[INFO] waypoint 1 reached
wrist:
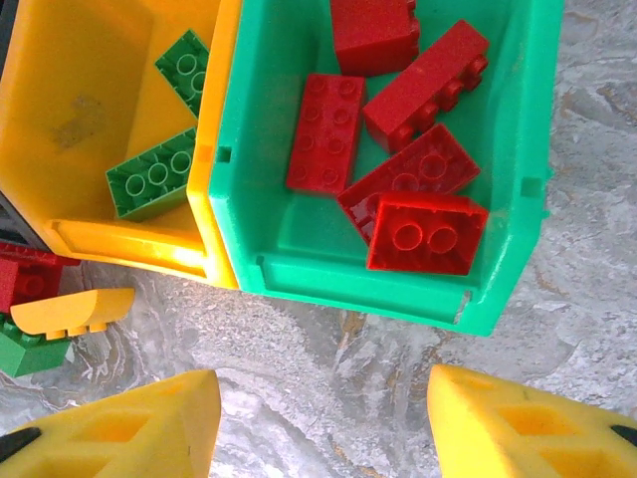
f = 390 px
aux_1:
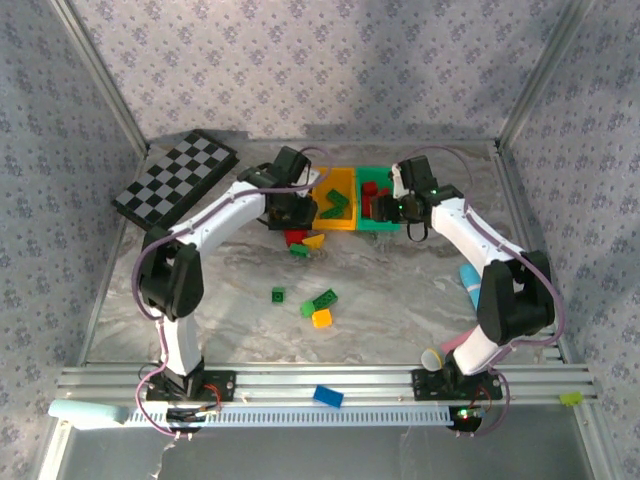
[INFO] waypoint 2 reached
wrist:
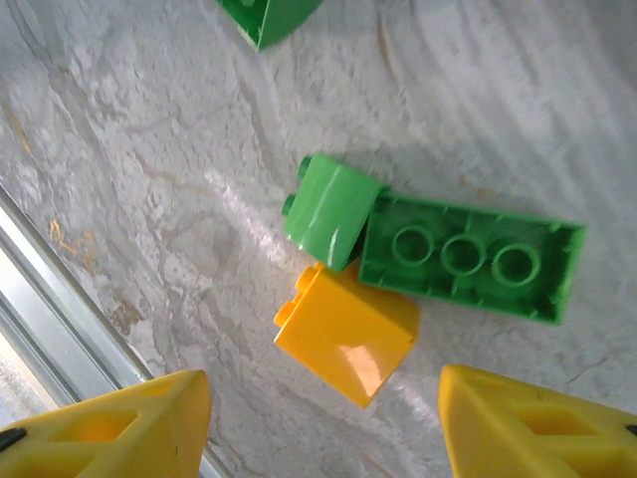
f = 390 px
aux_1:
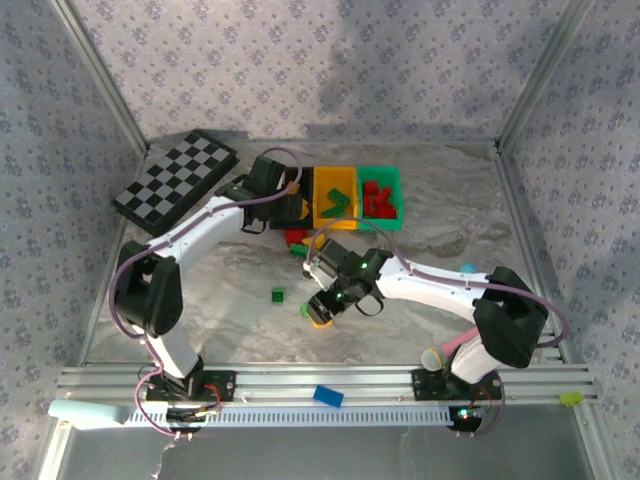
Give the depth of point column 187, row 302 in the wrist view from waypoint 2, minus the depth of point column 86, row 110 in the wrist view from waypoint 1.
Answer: -4.3 centimetres.
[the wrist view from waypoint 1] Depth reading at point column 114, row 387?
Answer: ~24.8 centimetres.
